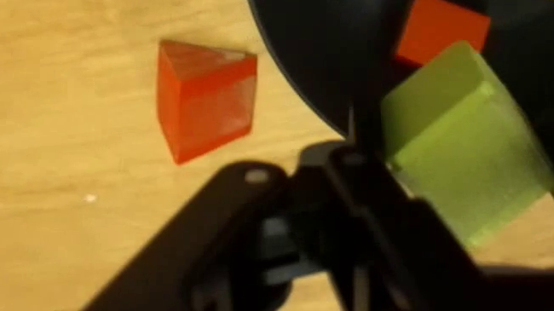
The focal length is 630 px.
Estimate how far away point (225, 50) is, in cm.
28.1
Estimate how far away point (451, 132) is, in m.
0.14
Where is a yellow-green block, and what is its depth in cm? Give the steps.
Position in the image: (469, 162)
Edges: (409, 78), (516, 216)
Span in pixels = √((516 - 409)² + (216 - 78)²) = 175 px
Physical span ≈ 4.5 cm
Depth = focal length · physical span / span in pixels = 630 · 4.5 / 175 = 16.2 cm
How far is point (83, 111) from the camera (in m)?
0.30
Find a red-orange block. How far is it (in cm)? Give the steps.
Position in the image: (204, 75)
Edges: (203, 154), (208, 47)
Span in pixels = √((208 - 203)² + (154 - 47)²) = 107 px
Physical span ≈ 4.7 cm
Depth = focal length · physical span / span in pixels = 630 · 4.7 / 107 = 27.7 cm
